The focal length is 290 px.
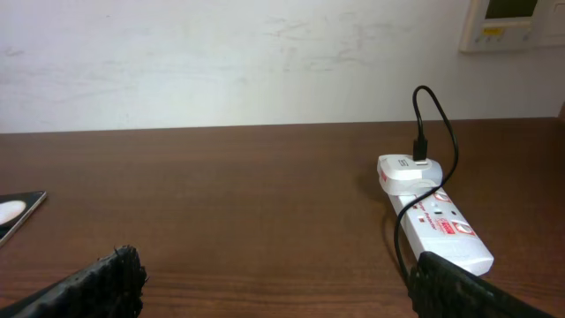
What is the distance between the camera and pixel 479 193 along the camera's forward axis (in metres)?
0.390

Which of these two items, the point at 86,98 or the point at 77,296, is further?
the point at 86,98

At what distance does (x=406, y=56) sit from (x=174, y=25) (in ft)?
1.459

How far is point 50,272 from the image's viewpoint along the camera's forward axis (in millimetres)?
304

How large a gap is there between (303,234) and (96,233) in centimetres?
25.6

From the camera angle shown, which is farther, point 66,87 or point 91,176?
point 66,87

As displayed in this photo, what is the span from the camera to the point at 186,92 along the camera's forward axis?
1.948 ft

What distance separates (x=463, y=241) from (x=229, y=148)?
388 millimetres

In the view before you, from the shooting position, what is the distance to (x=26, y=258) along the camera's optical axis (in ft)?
1.062

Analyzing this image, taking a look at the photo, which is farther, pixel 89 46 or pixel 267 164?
pixel 89 46

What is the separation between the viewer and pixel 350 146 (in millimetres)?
524

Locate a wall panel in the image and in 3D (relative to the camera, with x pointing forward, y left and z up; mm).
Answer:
(512, 21), at (503, -412, 241)

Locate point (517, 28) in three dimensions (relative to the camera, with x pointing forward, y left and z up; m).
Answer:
(0.508, -0.425, 0.231)

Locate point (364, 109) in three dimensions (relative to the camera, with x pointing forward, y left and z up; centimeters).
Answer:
(60.4, -17.7, 10.1)

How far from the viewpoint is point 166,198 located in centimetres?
41.0

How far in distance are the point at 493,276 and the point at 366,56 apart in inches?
16.40

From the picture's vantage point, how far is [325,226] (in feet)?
1.137

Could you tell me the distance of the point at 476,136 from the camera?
538 millimetres
